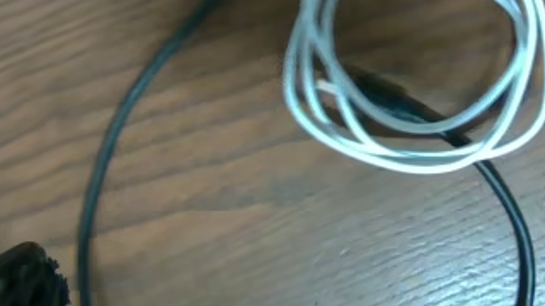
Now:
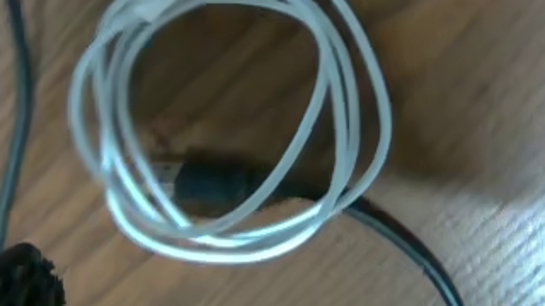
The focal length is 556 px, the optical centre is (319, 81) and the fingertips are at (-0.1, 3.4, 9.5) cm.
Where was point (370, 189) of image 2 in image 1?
[508, 153]
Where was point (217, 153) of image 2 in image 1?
[379, 80]
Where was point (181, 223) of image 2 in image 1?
[349, 119]
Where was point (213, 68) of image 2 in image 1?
[407, 14]
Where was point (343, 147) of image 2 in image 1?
[508, 117]
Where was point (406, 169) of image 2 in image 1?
[530, 148]
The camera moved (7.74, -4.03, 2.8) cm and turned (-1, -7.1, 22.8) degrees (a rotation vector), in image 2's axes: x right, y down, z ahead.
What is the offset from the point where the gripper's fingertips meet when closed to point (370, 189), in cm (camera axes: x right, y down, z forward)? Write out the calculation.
In image 1: (508, 153)
Lens distortion: small
Without the rotation = (508, 153) rotated by (1, 7.1, -22.8) degrees = (599, 50)
Disparity in x = 599 − 370 = 229 px
Pixels from centre = 599 − 319 = 280 px
Depth = (focal length × move right − pixels from centre × move ahead) / disparity = (556 × 7.74 − 280 × 2.8) / 229 = (4303.44 − 784) / 229 = 3519.44 / 229 = 15.4 cm
Right of the camera = (x − centre x) × depth / focal length = (370 − 319) × 15.4 / 556 = 1.4 cm
Down from the camera = (y − centre y) × depth / focal length = (189 − 81) × 15.4 / 556 = 3.0 cm
Offset = (right, down, depth) − fingertips = (1.4, 3.0, 15.4) − (-0.1, 3.4, 9.5) = (1.5, -0.4, 5.9) cm
Between the fingers? no
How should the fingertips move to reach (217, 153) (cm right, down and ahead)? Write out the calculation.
In image 1: (379, 80)
Lens distortion: small
Without the rotation = (379, 80) rotated by (1, 7.1, -22.8) degrees = (441, 33)
Disparity in x = 441 − 217 = 224 px
Pixels from centre = 441 − 319 = 122 px
Depth = (focal length × move right − pixels from centre × move ahead) / disparity = (556 × 7.74 − 122 × 2.8) / 224 = (4303.44 − 341.6) / 224 = 3961.84 / 224 = 17.7 cm
Right of the camera = (x − centre x) × depth / focal length = (217 − 319) × 17.7 / 556 = -3.2 cm
Down from the camera = (y − centre y) × depth / focal length = (153 − 81) × 17.7 / 556 = 2.3 cm
Offset = (right, down, depth) − fingertips = (-3.2, 2.3, 17.7) − (-0.1, 3.4, 9.5) = (-3.1, -1.1, 8.2) cm
Between the fingers? no
